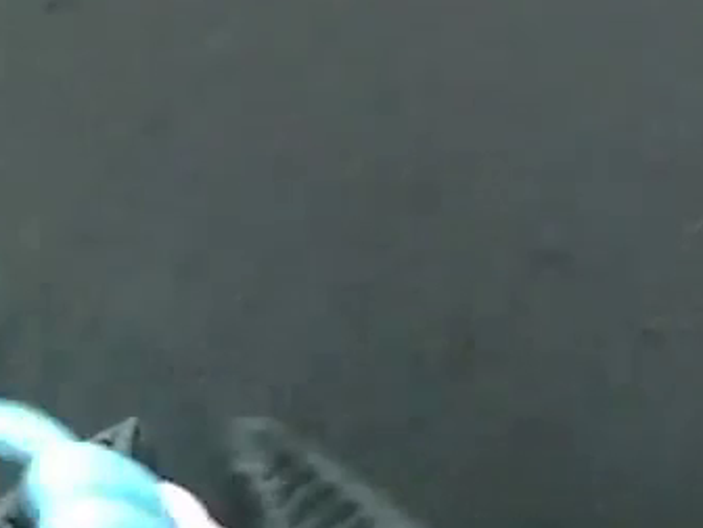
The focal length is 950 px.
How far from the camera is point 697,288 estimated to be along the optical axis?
0.268 meters

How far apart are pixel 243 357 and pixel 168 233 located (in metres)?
0.043

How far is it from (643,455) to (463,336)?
52 millimetres

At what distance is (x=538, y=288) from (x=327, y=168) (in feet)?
0.222

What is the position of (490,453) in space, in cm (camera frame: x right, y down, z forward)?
(3.4, 4.7, 23.9)

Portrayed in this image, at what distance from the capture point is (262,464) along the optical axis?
12.7cm

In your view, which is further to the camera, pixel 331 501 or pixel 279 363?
pixel 279 363

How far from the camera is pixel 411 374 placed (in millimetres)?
247

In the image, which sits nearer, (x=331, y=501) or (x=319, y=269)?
(x=331, y=501)

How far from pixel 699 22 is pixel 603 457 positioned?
149 millimetres

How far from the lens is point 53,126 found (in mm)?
275

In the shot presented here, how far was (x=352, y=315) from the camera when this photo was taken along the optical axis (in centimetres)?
25.4

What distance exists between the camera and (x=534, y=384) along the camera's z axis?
24.9 cm

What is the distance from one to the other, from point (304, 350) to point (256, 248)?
3.3 cm

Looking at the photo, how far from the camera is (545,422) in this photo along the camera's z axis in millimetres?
244

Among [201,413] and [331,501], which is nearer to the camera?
[331,501]

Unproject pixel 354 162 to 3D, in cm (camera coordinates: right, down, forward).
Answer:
(0.1, -2.9, 27.8)

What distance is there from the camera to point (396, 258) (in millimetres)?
264

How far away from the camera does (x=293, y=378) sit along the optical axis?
0.243 metres

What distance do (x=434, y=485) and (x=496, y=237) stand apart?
74mm

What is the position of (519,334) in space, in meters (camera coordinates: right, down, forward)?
(0.044, 0.019, 0.256)
